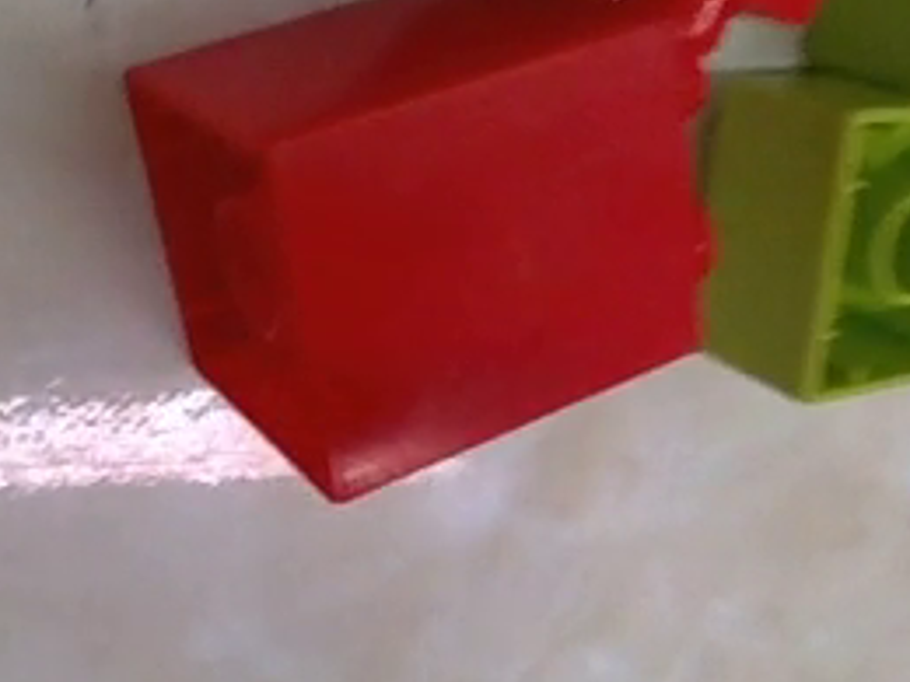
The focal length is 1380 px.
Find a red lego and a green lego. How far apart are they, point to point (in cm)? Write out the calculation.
Red lego: at (428, 204), depth ≈ 10.7 cm
Green lego: at (908, 239), depth ≈ 15.1 cm
Offset in the image plane ≈ 5.6 cm
Depth offset = 15.1 − 10.7 = 4.4 cm
Total distance = √(offset in the image plane² + depth offset²) = √(5.6² + 4.4²) = 7.1 cm
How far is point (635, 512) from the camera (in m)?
0.17
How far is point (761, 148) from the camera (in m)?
0.15
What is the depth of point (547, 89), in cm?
10.8
